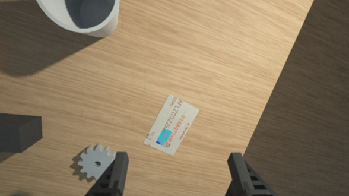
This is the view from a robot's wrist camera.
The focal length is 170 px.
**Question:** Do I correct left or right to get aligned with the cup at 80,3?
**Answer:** left

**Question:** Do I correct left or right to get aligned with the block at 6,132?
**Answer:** left

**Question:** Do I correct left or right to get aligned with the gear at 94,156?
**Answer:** left

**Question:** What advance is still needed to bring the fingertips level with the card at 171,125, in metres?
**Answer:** 0.105 metres

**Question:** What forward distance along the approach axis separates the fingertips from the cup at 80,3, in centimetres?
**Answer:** 16.1 centimetres

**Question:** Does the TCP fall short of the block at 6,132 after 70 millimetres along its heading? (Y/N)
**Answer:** N

